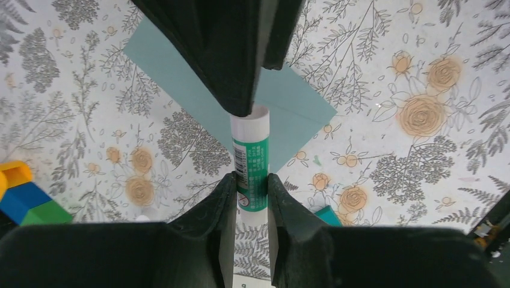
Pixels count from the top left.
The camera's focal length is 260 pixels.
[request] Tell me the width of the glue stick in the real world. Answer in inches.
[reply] 0.7in
